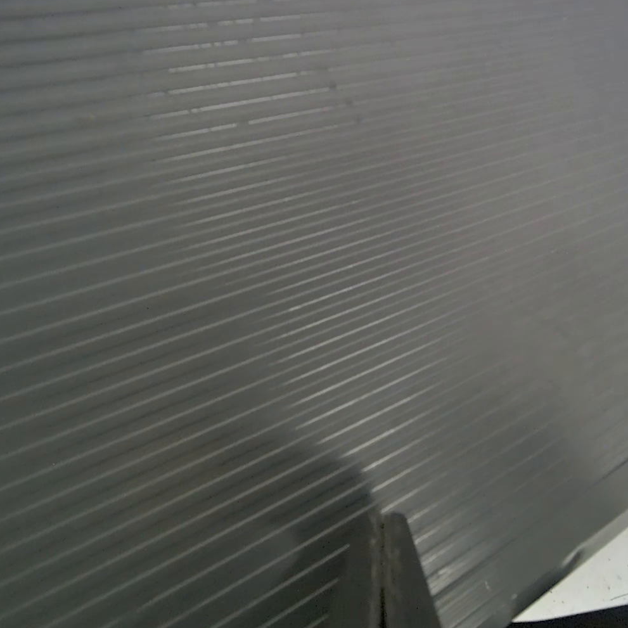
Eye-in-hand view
Q1. Determine the left-right offset of the dark grey case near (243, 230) from the fingertips. (in cm) Use signs: + is left.
A1. 2.8

Q2. Camera-to-dark grey case range? (in cm)
A2. 9.9

